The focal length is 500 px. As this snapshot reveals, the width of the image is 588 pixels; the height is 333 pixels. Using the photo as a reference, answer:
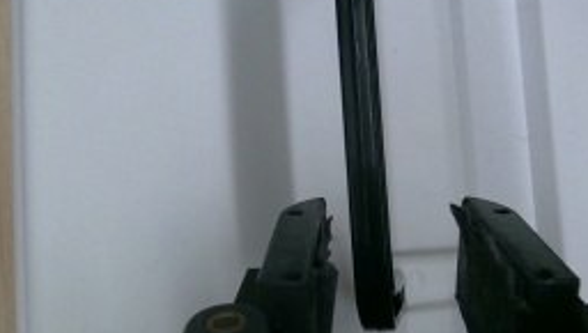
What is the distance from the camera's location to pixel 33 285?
0.237 meters

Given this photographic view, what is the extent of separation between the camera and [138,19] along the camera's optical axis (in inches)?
10.14

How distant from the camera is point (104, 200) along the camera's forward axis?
0.798ft

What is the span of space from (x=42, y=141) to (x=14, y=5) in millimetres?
70

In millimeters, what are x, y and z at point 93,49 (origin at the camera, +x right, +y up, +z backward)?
(-94, 55, -254)

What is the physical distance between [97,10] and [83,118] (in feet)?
0.174

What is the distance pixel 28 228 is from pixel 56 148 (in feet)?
0.128

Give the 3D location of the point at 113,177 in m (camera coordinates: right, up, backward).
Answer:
(-0.084, -0.006, -0.245)

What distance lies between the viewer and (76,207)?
0.795 feet

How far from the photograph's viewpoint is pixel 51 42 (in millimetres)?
253

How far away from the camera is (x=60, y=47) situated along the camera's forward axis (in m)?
0.253

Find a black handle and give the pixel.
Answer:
(361, 125)

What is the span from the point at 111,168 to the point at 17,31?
0.270 ft

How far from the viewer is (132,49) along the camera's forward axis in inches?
10.04

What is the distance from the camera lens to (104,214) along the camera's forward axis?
0.242 metres
